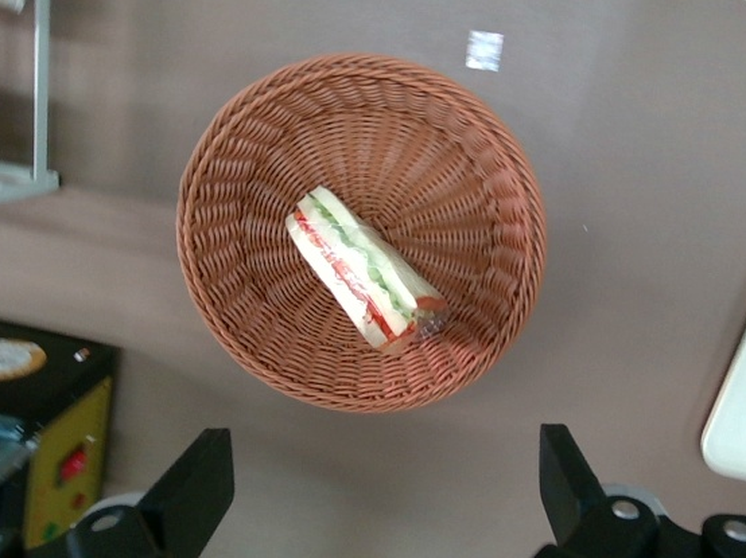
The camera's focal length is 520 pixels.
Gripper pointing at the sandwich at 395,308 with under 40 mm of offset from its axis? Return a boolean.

True

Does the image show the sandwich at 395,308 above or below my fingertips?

Above

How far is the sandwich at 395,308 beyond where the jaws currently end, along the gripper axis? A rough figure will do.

20 cm

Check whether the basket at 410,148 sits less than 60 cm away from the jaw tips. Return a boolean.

True

